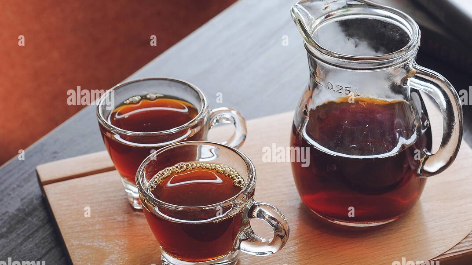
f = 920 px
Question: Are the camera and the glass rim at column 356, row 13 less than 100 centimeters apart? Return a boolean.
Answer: True

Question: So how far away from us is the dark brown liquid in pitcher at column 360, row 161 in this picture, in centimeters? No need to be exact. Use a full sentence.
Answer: In this image, the depth of the dark brown liquid in pitcher at column 360, row 161 is roughly 48 centimeters.

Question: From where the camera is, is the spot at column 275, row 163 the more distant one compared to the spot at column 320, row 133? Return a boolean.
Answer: True

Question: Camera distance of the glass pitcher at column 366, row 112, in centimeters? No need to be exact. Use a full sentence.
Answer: The estimated depth of the glass pitcher at column 366, row 112 from the camera is 49 centimeters.

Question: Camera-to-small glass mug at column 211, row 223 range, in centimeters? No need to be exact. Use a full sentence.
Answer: From the lens, the small glass mug at column 211, row 223 is about 46 centimeters away.

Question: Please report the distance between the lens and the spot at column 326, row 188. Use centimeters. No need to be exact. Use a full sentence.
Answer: The range from the camera to the spot at column 326, row 188 is 50 centimeters.

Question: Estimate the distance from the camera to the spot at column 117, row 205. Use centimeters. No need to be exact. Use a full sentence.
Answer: Looking through the camera, the spot at column 117, row 205 is about 54 centimeters away.

